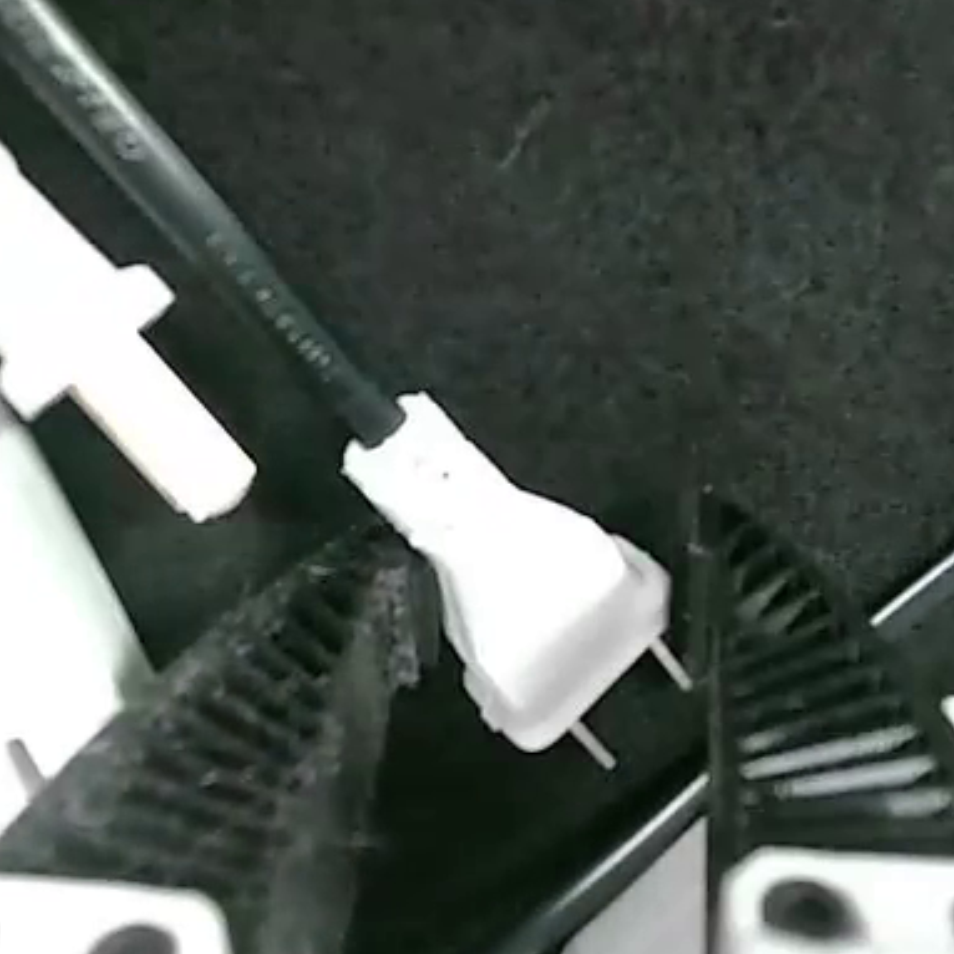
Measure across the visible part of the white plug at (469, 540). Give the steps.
Real span ≈ 3.5 cm
Endpoints: (377, 448), (611, 682)
Apparent span = sqrt((611 - 377)^2 + (682 - 448)^2) = 331 px
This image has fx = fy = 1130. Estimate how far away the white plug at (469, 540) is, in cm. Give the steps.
Depth = focal length * real span / apparent span = 1130 * 3.5 / 331 = 11.9 cm
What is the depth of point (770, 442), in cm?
13.1
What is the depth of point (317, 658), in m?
0.104
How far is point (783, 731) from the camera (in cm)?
9.4
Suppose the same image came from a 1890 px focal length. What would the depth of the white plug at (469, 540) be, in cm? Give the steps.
Depth = focal length * real span / apparent span = 1890 * 3.5 / 331 = 20.0 cm
